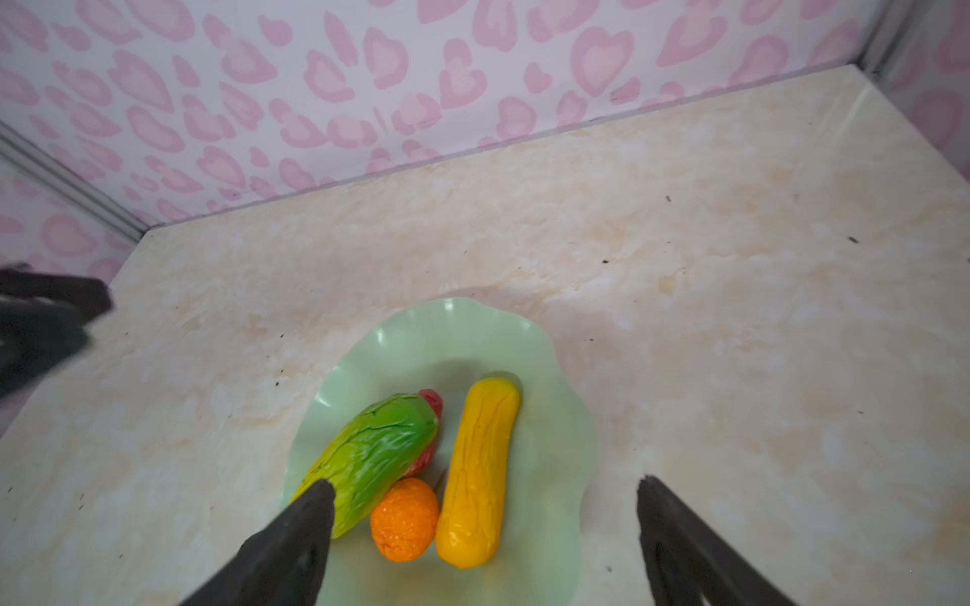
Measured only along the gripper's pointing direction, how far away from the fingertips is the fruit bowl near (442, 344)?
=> 19.2 centimetres.
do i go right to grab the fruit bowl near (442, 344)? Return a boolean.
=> False
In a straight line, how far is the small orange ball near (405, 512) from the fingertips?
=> 17.1 centimetres.
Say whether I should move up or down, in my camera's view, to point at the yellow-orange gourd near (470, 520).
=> Down.
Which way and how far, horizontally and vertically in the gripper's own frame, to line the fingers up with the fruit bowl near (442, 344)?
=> Left by 3.1 centimetres / down by 7.8 centimetres.
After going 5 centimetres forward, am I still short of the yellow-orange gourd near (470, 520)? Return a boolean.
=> True
